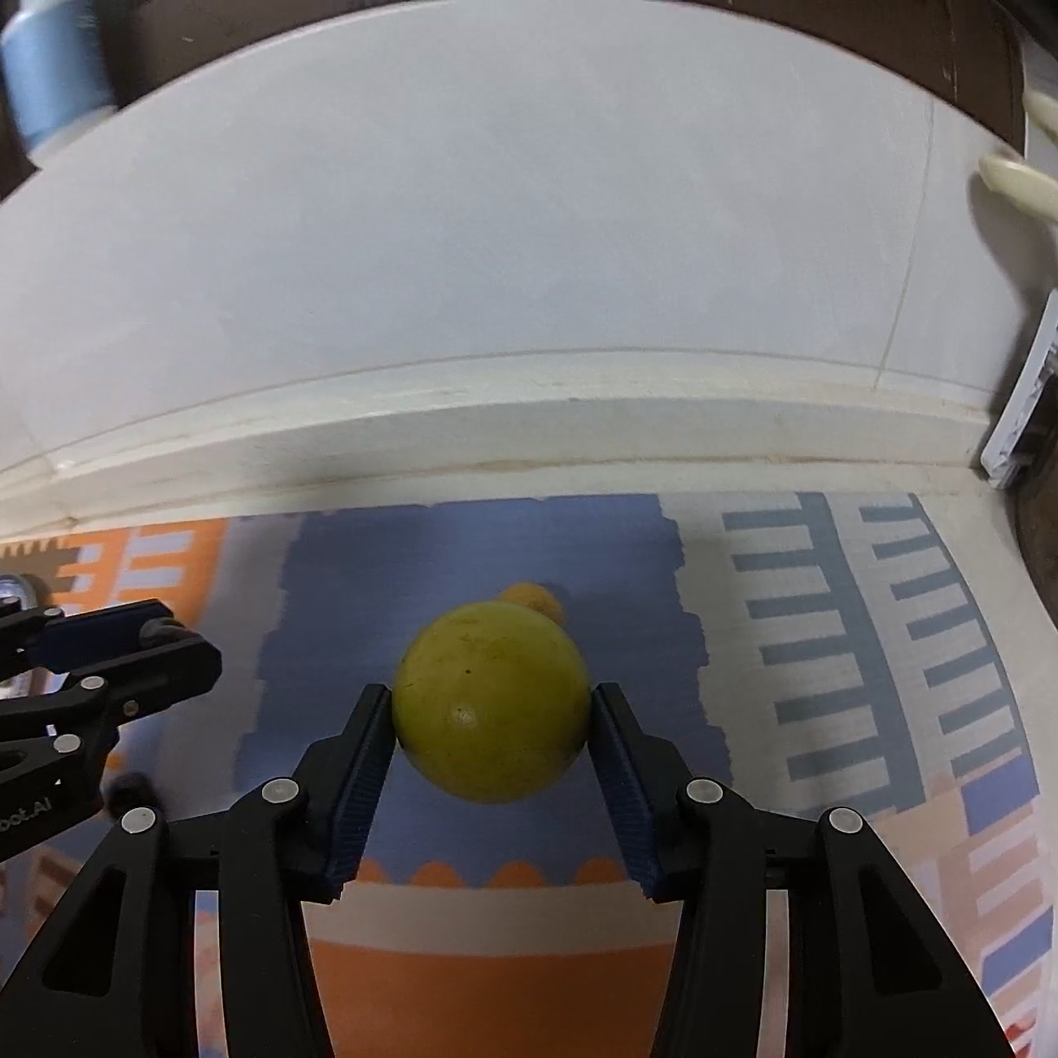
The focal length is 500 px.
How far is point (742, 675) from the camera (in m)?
0.186
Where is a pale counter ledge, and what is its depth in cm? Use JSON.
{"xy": [525, 440], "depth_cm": 26.2}
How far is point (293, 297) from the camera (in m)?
0.209
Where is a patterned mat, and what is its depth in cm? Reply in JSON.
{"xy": [850, 652], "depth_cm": 18.3}
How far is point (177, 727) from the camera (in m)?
0.193
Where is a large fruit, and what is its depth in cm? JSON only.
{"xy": [492, 709], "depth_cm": 9.8}
